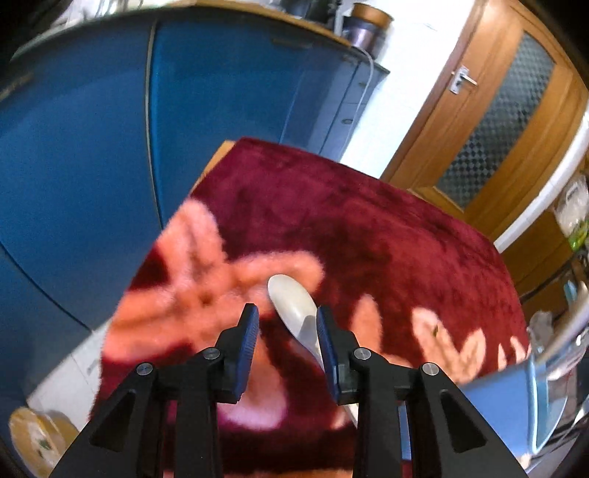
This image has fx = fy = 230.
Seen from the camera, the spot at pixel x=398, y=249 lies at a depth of 8.6 in.
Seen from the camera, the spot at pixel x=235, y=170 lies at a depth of 8.4 in.
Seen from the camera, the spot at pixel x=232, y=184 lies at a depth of 7.9 in.
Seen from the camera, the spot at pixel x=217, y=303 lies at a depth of 5.3 in.
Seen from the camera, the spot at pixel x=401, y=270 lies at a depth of 7.9 in.
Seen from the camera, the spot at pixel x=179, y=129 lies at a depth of 15.3 in.
